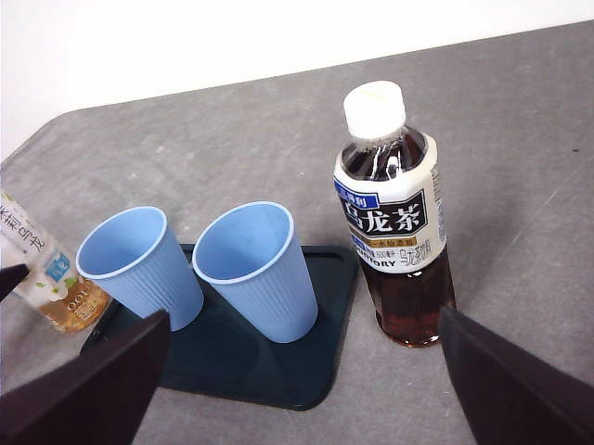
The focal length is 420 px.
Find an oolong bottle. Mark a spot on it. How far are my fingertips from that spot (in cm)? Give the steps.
Where the fingertips would meet: at (307, 321), depth ≈ 12.3 cm
Oolong bottle: at (394, 217), depth ≈ 23.2 cm
Ahead = object depth - fingertip depth = 23.2 - 12.3 = 10.9 cm
Right of the fingertips ≈ 4.9 cm
Down from the fingertips ≈ -3.2 cm
Total distance = √(ahead² + right² + down²) = √(10.9² + 4.9² + (-3.2)²) = 12.4 cm
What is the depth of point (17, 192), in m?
0.74
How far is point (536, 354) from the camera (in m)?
0.30
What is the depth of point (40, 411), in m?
0.07
